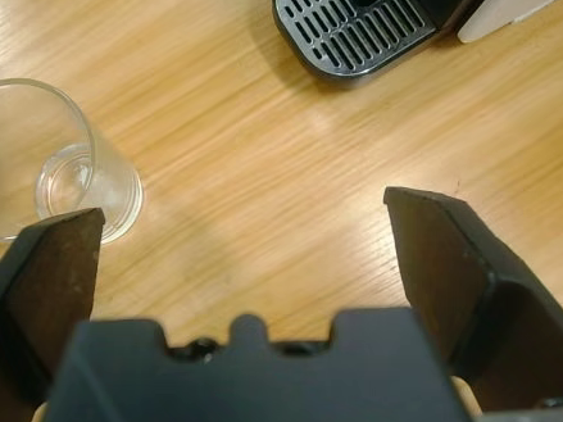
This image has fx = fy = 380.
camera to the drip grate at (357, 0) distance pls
About 23.9 cm
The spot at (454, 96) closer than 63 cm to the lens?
Yes
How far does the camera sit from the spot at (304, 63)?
About 23.5 cm
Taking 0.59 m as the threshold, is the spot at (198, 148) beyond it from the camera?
No
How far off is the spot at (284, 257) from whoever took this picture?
About 23.8 cm
